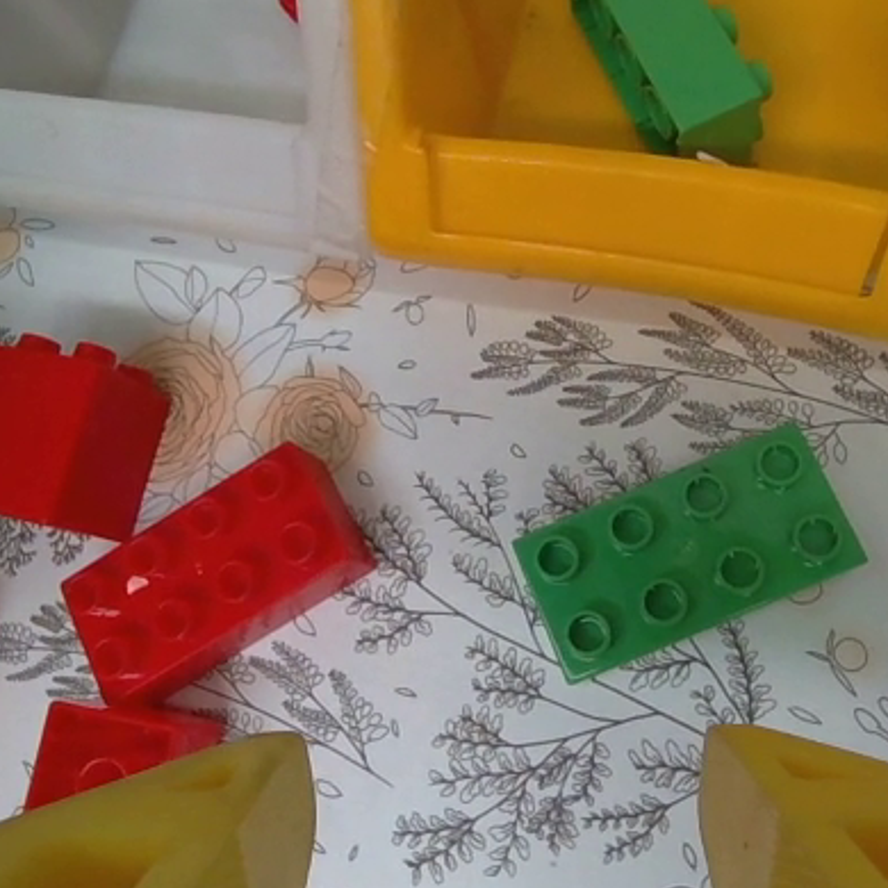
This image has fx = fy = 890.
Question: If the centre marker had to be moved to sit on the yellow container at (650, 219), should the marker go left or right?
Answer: Right

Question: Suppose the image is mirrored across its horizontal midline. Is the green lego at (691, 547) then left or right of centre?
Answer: Right

